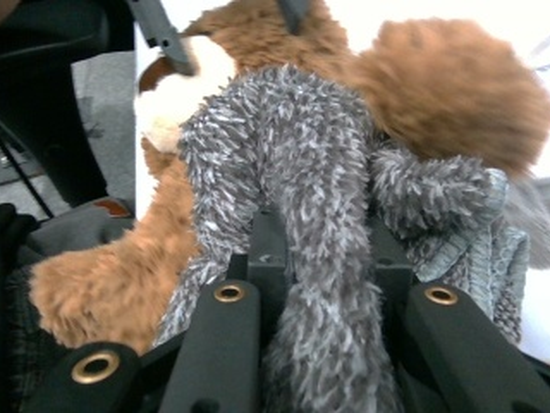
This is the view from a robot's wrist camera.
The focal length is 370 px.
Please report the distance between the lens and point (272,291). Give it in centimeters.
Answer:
7.7 centimeters.
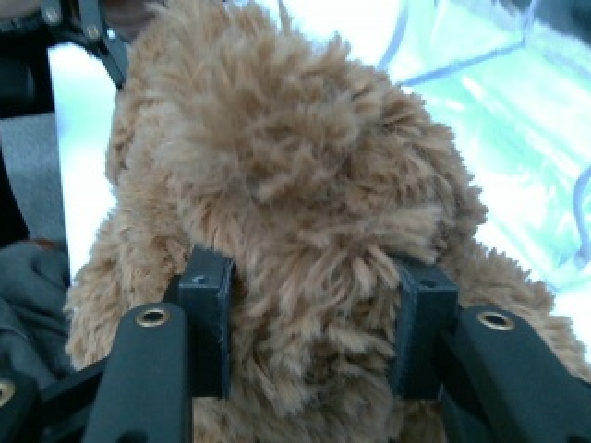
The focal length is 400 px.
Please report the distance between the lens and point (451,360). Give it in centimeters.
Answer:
7.2 centimeters.
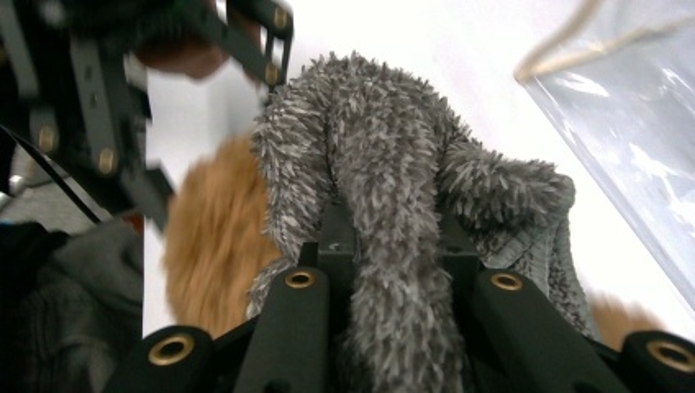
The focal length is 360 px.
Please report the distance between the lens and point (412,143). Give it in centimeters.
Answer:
9.1 centimeters.
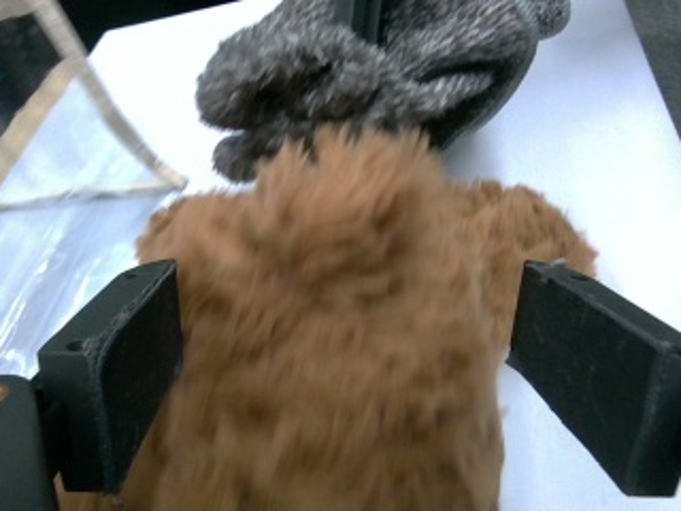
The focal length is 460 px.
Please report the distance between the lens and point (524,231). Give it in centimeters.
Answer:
19.1 centimeters.
